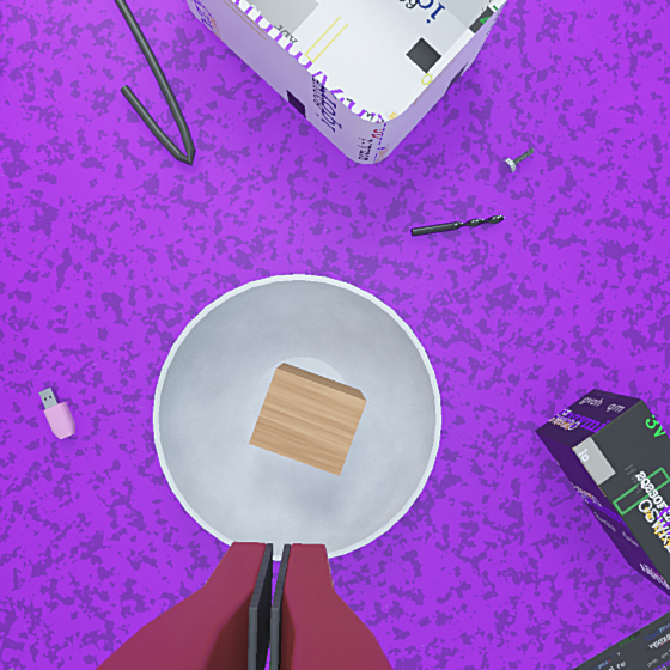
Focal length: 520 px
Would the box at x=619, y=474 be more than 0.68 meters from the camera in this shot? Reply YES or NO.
NO.
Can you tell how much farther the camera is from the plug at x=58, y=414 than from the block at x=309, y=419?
Approx. 0.046 meters.
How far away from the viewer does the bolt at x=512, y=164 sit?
Approx. 0.342 meters.
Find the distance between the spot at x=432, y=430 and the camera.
Approx. 0.302 meters.
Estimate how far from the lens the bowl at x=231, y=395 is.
Approx. 0.343 meters.
